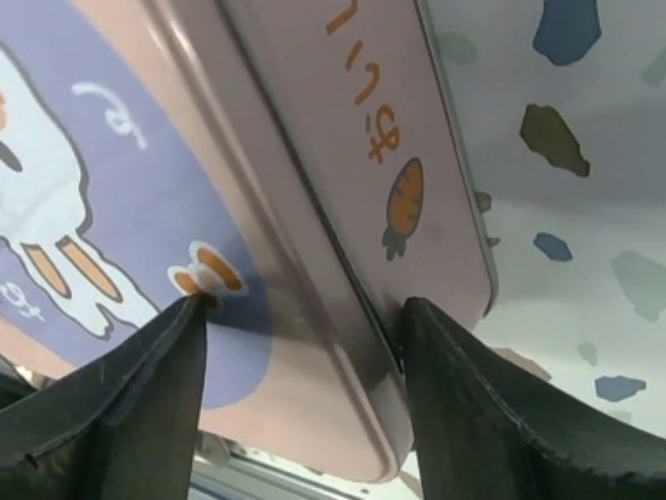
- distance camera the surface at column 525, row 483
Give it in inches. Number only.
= 2.7
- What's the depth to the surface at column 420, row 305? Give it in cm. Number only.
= 13.8
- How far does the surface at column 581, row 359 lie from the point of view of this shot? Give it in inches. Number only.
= 7.4
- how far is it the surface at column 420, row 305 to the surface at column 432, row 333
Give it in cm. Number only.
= 1.7
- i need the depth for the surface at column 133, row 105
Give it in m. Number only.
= 0.109
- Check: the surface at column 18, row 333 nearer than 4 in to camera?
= no
